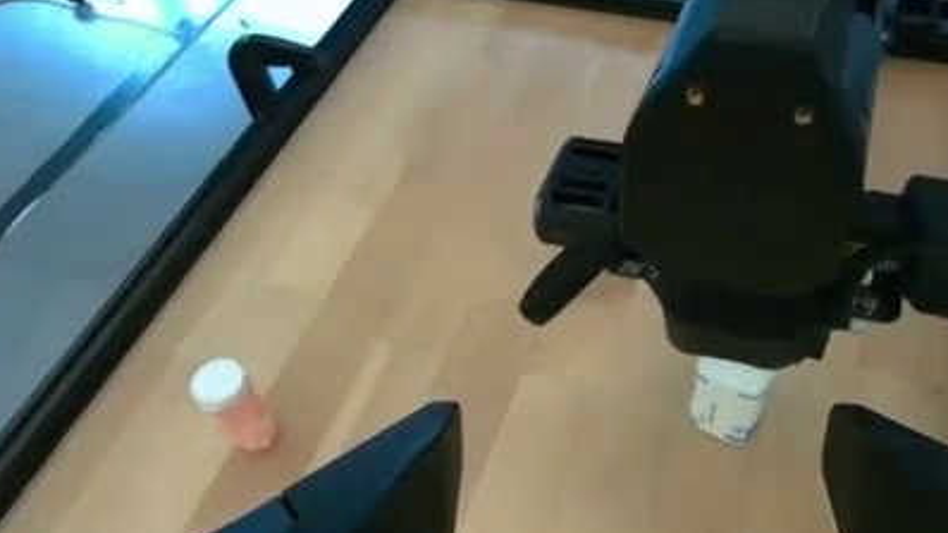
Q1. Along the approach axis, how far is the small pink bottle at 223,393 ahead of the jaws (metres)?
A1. 0.25

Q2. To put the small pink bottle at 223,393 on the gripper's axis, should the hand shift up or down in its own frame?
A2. down

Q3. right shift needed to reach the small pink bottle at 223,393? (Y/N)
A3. N

